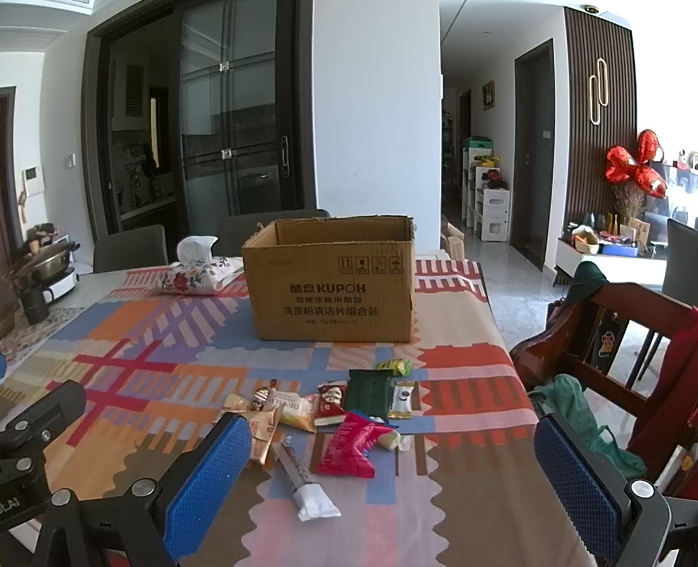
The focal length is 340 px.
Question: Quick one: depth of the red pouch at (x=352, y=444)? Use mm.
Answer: 270

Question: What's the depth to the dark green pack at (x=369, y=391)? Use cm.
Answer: 36.5

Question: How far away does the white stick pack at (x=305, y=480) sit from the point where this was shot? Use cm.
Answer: 25.3

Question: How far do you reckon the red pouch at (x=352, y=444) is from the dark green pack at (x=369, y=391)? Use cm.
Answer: 9.9

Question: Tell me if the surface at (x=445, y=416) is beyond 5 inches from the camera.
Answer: Yes

